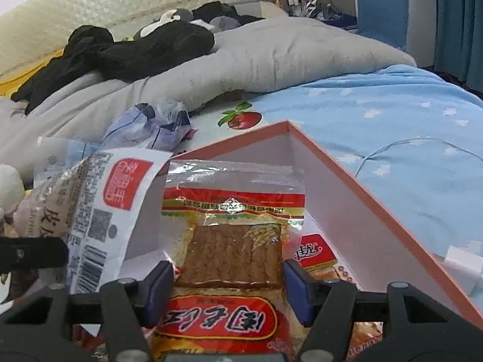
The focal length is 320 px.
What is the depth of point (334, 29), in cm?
81.8
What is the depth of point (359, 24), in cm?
149.5
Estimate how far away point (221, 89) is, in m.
0.657
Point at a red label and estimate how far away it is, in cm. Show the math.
Pixel: (127, 173)
Edges: (112, 206), (136, 158)
Apparent span = √((136 - 112)² + (206 - 158)²) = 54 px
Actual span ≈ 3.2 cm
Depth = focal length · actual span / apparent span = 320 · 3.2 / 54 = 19.0 cm
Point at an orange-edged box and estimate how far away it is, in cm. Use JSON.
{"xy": [379, 252], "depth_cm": 23.2}
